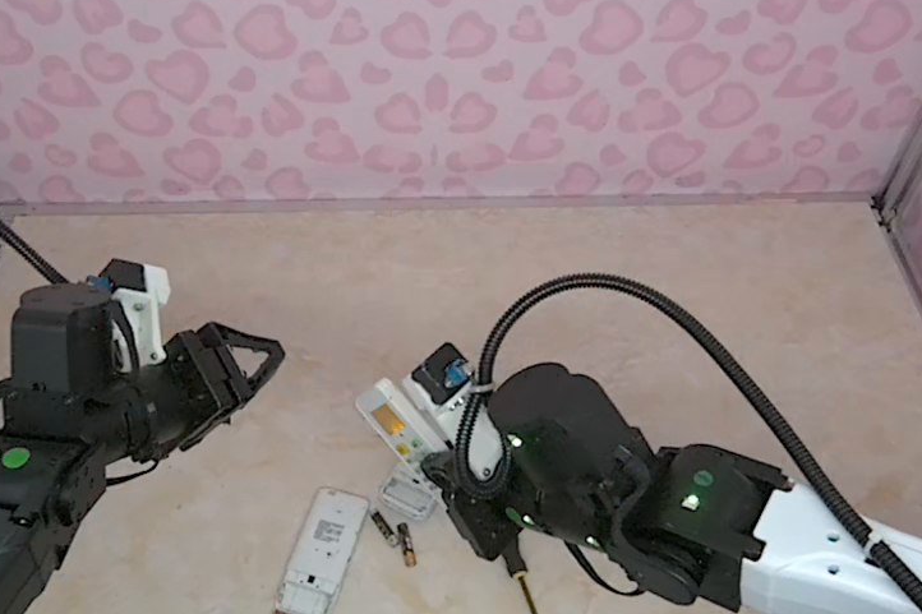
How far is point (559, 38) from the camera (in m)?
1.083
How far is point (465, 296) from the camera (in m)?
1.141
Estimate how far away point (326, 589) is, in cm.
89.5
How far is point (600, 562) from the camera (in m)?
0.924
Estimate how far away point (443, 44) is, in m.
1.088
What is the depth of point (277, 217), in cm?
122.1
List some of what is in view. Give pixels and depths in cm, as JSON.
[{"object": "white remote control", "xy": [330, 534], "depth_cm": 92.7}]
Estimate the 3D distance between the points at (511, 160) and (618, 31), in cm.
21.4
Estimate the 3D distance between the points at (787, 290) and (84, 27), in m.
0.876
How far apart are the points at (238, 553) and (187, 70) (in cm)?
54.6
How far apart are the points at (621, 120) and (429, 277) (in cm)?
30.5
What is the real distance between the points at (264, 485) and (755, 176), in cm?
74.8
